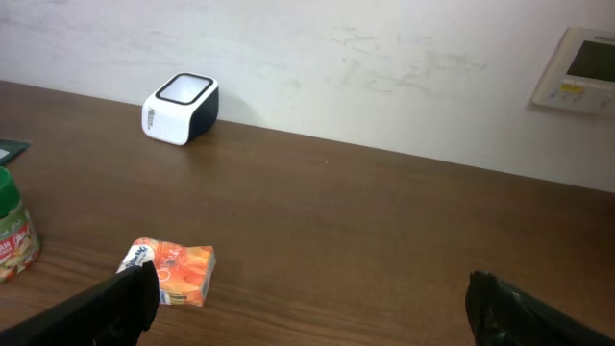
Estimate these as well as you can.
> Which border of the frame, right or left, lies nearest the green jar?
left
> With x increasing rightward, is the step dx from the image centre to the green jar positive?
no
> A puck slides from the packet at pixel 184,263 horizontally toward the right border of the image. Will it go over the image's central vertical line?
yes
